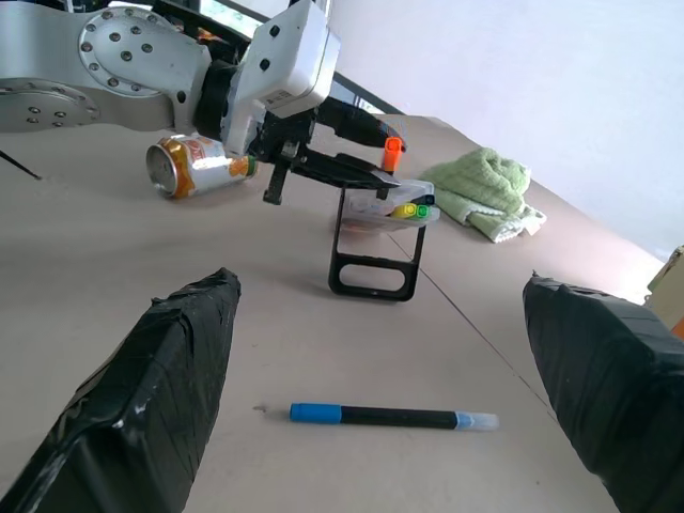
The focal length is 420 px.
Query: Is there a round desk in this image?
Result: No
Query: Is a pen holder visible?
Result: Yes
